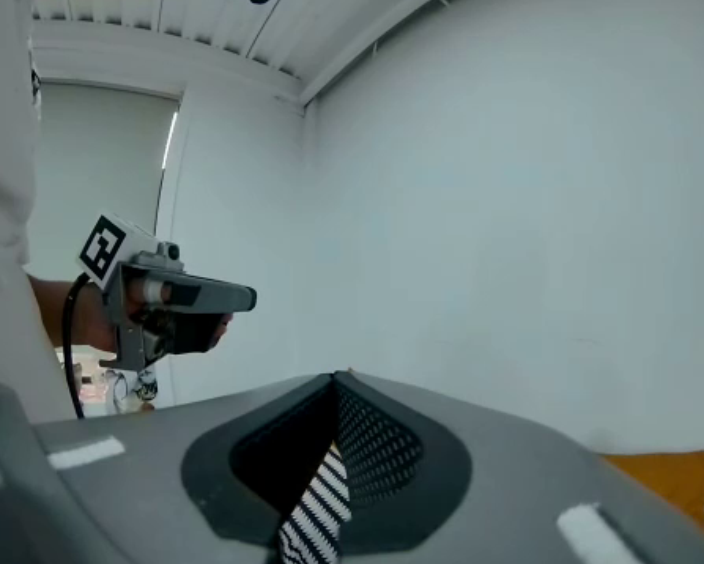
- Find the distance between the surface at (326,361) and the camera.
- Depth: 62 inches.
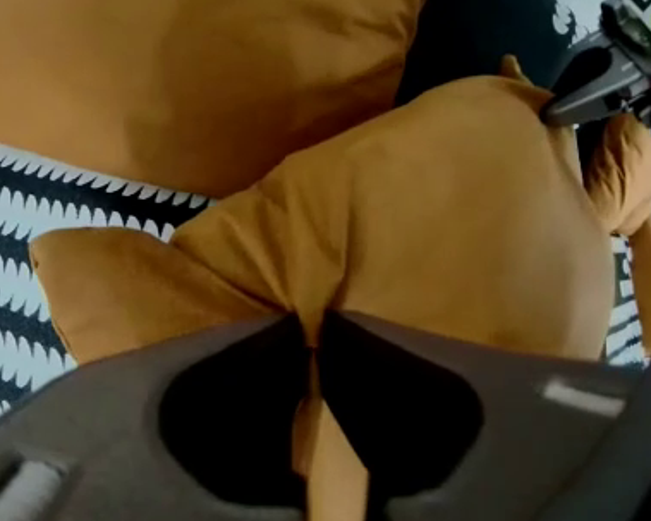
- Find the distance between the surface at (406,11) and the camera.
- Depth: 5 inches.
